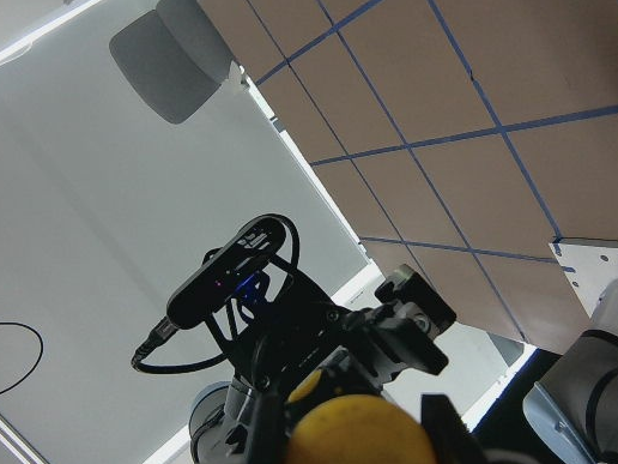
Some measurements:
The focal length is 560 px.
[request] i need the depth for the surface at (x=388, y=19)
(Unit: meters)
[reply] That's 0.81 m.
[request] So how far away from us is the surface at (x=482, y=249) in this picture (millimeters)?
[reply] The surface at (x=482, y=249) sits about 1024 mm away.
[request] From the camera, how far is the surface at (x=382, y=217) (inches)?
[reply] Approximately 50 in.
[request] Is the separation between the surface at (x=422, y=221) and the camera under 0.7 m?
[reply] No.
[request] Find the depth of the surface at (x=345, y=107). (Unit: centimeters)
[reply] Around 108 cm.
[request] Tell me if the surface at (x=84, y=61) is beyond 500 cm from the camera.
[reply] No.
